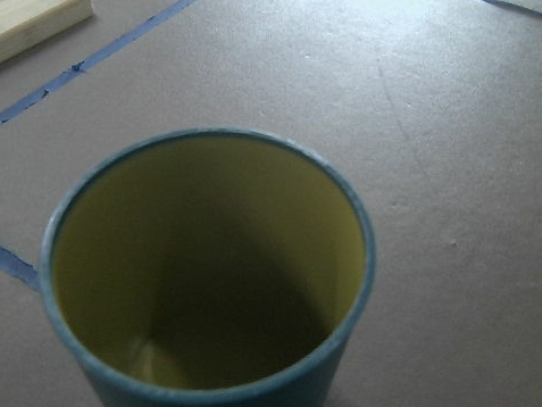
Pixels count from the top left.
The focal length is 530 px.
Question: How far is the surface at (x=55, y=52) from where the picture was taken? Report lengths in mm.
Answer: Approximately 354 mm.

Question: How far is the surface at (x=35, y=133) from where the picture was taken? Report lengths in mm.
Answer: Approximately 299 mm.

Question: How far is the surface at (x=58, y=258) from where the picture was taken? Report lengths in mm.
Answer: Approximately 133 mm.

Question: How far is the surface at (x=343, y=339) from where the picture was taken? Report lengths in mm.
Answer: Approximately 121 mm.

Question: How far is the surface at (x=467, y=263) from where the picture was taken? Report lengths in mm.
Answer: Approximately 252 mm.

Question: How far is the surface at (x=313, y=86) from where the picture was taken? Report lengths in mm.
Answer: Approximately 343 mm.

